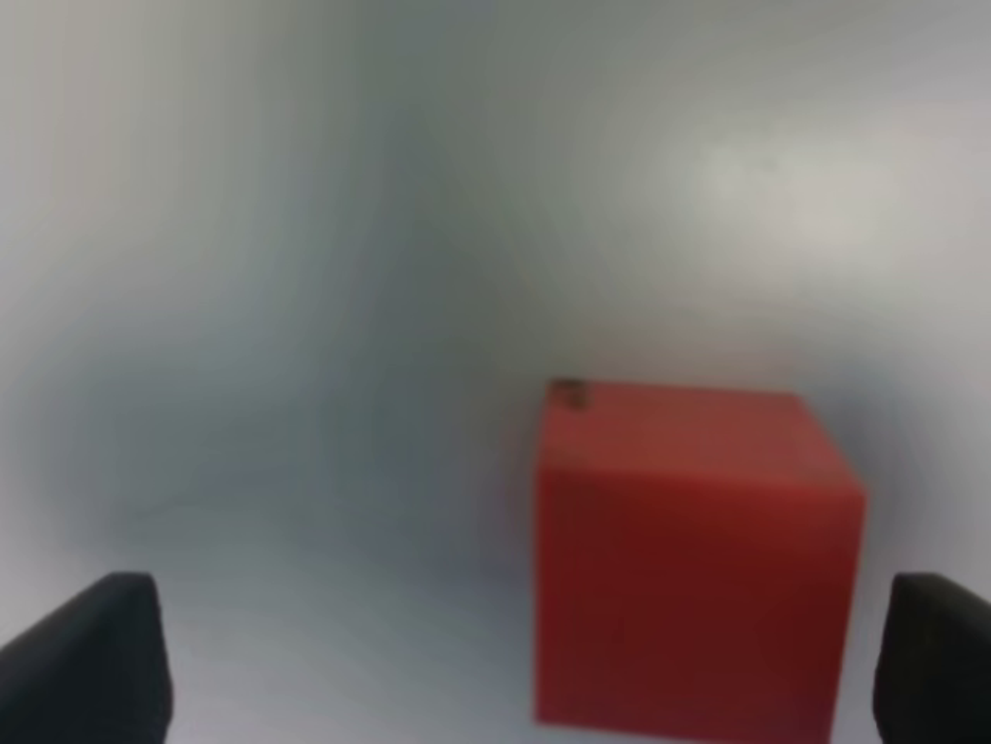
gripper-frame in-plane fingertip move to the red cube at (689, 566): 2 cm right, 1 cm up
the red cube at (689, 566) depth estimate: 12 cm
